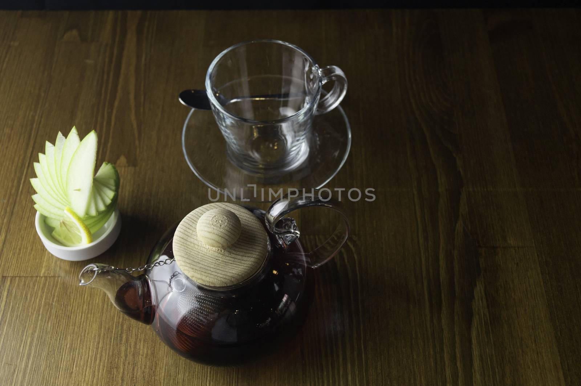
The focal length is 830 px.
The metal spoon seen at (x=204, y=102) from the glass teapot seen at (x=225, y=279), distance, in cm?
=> 22.5 cm.
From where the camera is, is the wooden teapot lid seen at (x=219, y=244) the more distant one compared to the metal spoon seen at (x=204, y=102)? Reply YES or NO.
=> NO.
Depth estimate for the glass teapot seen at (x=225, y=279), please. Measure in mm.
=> 523 mm.
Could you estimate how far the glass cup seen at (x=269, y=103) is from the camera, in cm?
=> 70.9 cm.
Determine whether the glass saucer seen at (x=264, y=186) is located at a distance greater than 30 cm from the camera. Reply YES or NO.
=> YES.
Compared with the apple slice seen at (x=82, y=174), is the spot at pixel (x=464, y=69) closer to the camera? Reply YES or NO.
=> NO.
